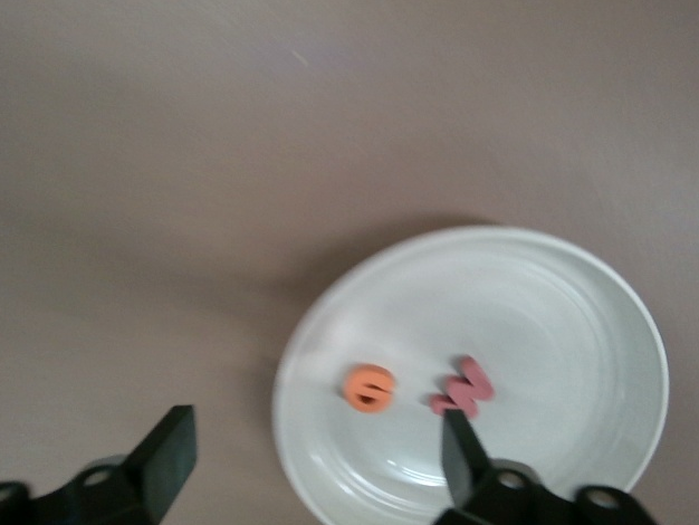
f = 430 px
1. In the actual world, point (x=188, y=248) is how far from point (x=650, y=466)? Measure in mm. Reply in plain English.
They're about 292 millimetres apart.
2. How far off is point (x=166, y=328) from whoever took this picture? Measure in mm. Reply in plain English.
About 231 millimetres.
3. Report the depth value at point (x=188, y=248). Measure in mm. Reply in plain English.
That's 219 millimetres.
